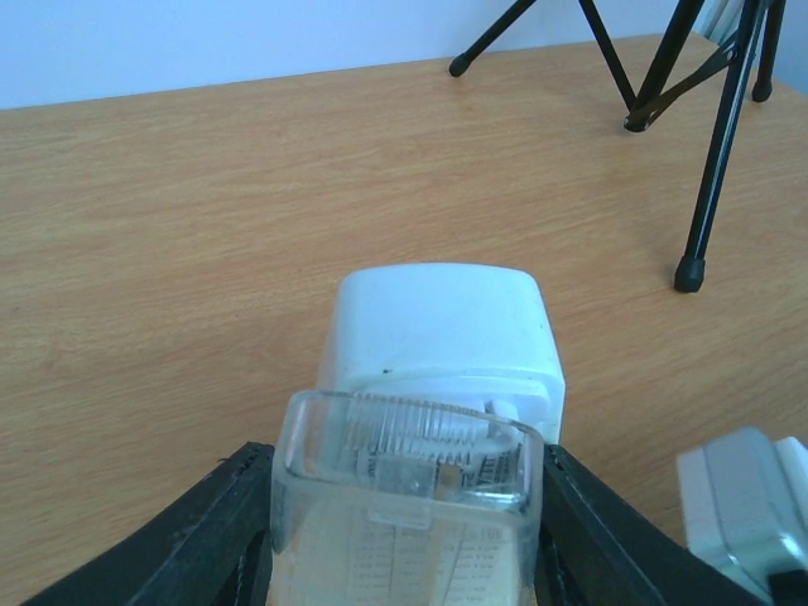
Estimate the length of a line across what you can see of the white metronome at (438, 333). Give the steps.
Real size ≈ 4.3 cm
Edges: (335, 308), (560, 363)
Size in the image = √((560 - 335)² + (363 - 308)²) = 232 px
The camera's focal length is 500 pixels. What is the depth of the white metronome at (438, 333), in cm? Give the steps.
Distance from the camera = focal length × real size / size in the image = 500 × 4.3 / 232 = 9.3 cm
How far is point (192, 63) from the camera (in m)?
0.502
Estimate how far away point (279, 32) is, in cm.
50.8
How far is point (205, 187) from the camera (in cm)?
41.3
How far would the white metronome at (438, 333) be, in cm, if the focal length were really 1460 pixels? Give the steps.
Distance from the camera = focal length × real size / size in the image = 1460 × 4.3 / 232 = 27.1 cm
